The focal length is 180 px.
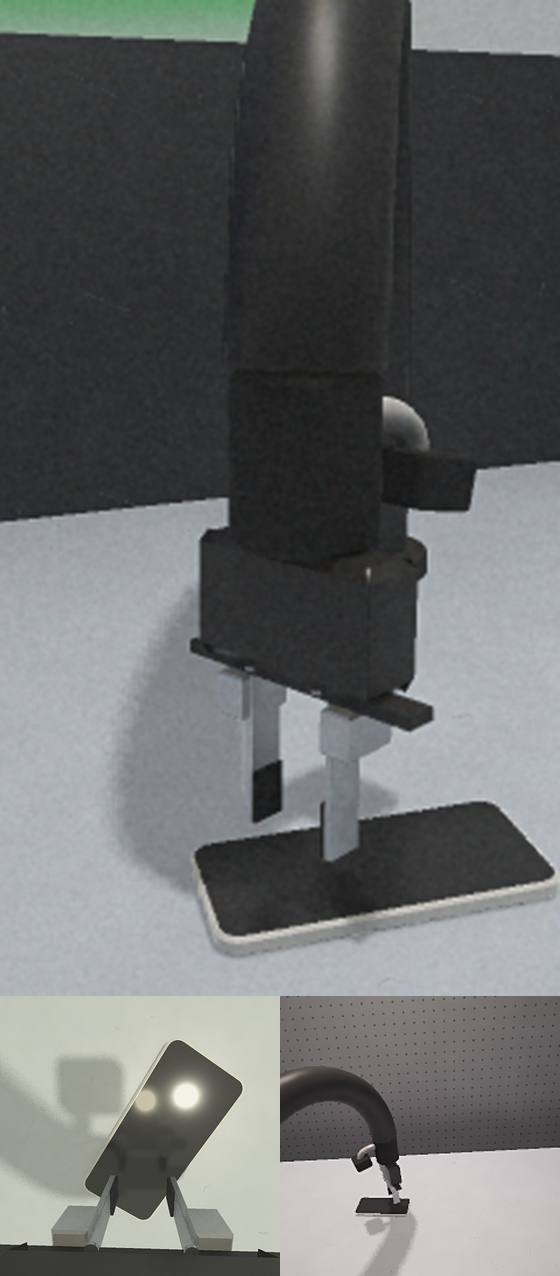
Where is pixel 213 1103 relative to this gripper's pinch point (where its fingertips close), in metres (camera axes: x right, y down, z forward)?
(0.054, -0.061, 0.007)

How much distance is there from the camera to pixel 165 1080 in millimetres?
136

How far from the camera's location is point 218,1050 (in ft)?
0.45

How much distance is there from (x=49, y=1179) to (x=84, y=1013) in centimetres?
13.8

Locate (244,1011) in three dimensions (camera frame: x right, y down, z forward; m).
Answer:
(0.076, -0.090, 0.132)

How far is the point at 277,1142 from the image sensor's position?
0.502ft

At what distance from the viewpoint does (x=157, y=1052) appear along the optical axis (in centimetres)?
13.9

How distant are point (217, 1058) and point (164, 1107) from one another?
54mm

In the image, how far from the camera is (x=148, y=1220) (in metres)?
0.17

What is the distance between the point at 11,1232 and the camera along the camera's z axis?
178 mm

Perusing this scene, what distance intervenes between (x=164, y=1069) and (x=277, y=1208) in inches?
6.33

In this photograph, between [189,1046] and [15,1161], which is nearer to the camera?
[189,1046]

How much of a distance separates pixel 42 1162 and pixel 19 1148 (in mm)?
22

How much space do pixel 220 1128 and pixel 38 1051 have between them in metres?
0.16

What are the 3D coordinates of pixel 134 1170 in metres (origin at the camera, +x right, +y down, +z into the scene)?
(-0.005, 0.029, 0.152)

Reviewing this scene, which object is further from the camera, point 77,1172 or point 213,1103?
point 77,1172

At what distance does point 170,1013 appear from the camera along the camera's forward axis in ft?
0.44

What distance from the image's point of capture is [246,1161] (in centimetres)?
15.7

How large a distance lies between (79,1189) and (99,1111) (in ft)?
0.24

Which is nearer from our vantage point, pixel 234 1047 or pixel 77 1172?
pixel 234 1047

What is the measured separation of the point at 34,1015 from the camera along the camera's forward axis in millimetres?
135

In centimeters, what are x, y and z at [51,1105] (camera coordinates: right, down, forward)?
(-7.3, -2.5, 15.0)

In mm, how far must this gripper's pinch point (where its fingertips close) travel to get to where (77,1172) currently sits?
65

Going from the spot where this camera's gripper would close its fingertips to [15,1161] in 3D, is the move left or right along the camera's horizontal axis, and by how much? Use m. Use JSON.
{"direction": "left", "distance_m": 0.111}
